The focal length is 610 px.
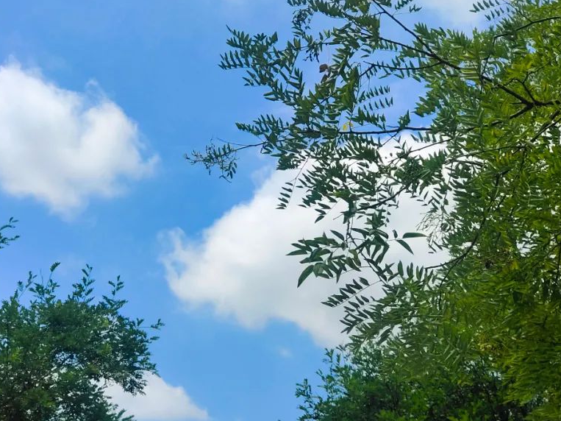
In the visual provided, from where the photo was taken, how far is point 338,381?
14.7 m

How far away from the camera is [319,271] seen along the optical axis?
3.52m

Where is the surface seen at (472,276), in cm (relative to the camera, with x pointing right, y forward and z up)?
(182, 591, -63)

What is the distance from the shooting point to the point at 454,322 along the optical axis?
5578 mm

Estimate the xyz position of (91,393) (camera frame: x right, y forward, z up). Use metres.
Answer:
(-4.95, 15.90, -4.78)

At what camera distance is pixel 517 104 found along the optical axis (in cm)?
587

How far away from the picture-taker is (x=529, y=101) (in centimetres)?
552

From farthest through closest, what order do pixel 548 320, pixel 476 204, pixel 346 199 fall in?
1. pixel 548 320
2. pixel 476 204
3. pixel 346 199

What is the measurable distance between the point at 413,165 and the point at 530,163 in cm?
205

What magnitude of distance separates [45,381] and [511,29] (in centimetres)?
1389

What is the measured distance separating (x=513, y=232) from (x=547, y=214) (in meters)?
0.54

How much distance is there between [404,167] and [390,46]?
3.69 ft

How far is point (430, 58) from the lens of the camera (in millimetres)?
5686

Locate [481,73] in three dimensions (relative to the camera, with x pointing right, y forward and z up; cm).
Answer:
(161, 496, 110)

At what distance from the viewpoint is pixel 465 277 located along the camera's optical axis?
5.14m

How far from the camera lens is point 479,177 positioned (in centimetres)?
506

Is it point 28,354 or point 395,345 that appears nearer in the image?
point 395,345

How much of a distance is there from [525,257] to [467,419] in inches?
275

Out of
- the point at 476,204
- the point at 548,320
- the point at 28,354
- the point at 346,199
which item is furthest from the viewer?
the point at 28,354

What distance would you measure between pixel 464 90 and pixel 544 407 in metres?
6.19

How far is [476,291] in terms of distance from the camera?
233 inches

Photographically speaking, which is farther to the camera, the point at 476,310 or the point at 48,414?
the point at 48,414

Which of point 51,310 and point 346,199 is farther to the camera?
point 51,310
